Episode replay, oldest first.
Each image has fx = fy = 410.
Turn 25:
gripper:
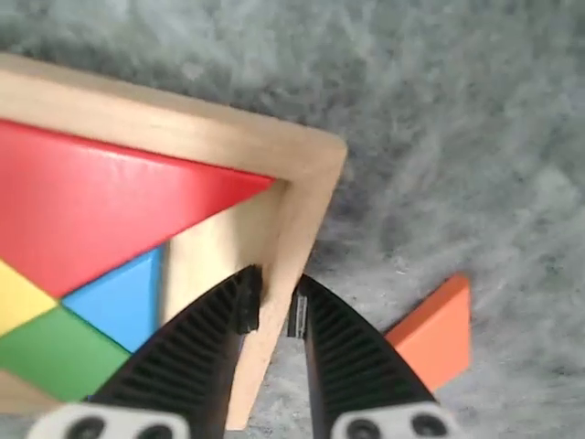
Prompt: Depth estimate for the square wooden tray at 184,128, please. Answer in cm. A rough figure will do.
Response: 8 cm, roughly.

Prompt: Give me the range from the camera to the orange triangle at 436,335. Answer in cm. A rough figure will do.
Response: It's about 13 cm away.

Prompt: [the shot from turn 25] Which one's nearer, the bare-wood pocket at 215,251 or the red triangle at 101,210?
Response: The nearer one is the red triangle.

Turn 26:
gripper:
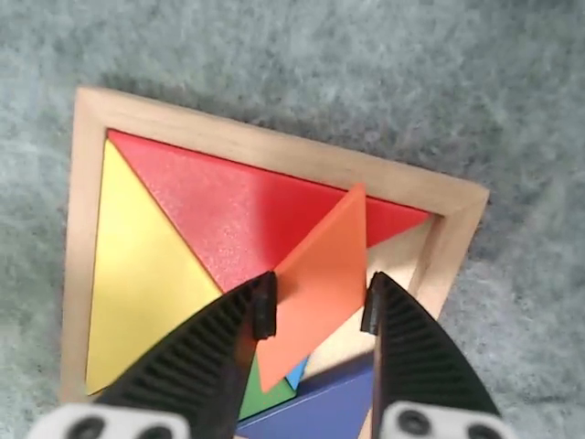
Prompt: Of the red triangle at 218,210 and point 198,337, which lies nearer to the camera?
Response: Point 198,337 is nearer.

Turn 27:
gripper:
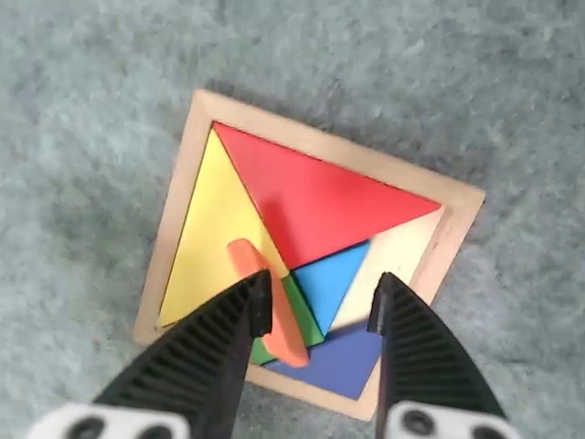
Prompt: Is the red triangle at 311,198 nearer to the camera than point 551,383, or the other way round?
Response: Going with the red triangle at 311,198.

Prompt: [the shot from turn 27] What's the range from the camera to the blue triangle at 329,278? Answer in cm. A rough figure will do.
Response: Roughly 18 cm from the viewpoint.

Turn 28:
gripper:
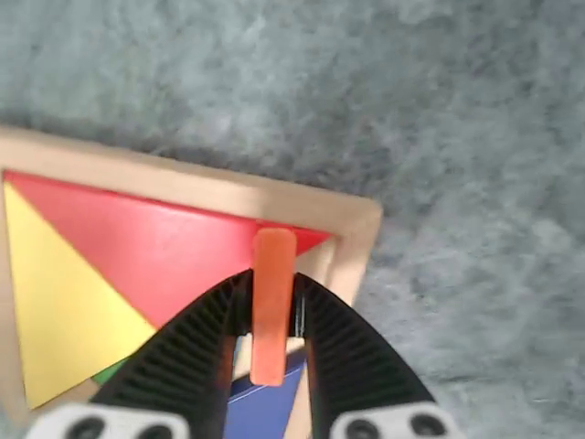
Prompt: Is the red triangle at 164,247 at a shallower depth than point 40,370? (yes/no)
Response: yes

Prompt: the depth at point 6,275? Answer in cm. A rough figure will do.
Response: About 13 cm from the camera.

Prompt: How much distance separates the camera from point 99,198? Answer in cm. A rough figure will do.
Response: That's 12 cm.

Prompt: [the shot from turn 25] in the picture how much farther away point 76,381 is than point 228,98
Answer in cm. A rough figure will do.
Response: Roughly 4 cm farther from the camera.

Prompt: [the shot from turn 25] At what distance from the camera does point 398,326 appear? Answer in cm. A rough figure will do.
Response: Point 398,326 sits about 14 cm away.

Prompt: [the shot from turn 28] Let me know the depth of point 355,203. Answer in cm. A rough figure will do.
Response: Looks like 12 cm.

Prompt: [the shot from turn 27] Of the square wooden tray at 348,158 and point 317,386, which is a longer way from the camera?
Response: Point 317,386 sits farther back.

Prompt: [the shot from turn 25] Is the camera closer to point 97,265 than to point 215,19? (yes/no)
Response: no

